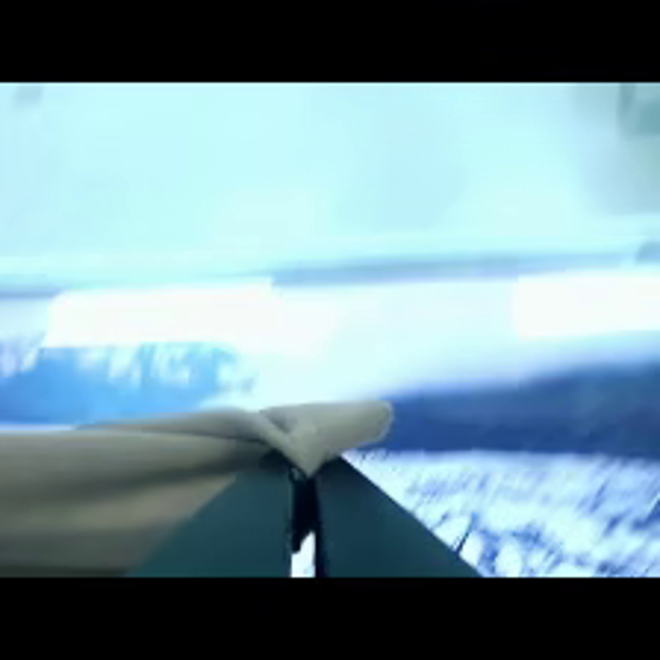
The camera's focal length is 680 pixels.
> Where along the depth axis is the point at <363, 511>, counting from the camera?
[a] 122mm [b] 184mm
a
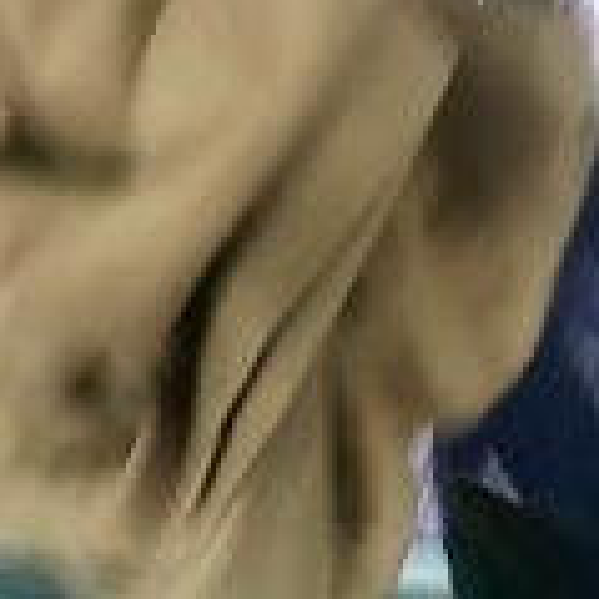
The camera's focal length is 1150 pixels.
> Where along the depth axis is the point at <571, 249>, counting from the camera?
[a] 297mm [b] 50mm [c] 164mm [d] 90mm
a
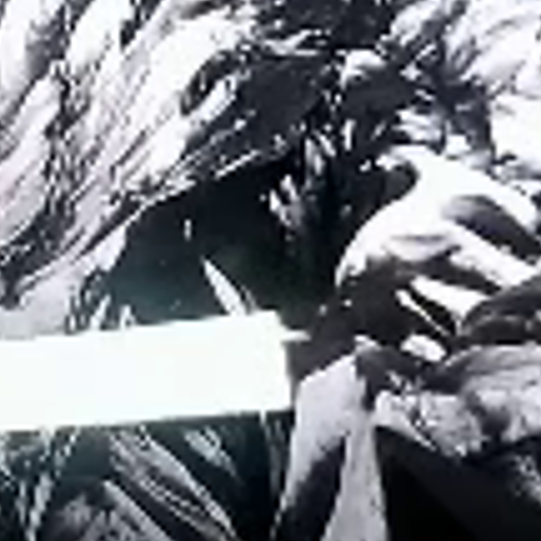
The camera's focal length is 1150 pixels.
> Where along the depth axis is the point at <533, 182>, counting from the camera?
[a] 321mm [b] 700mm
a
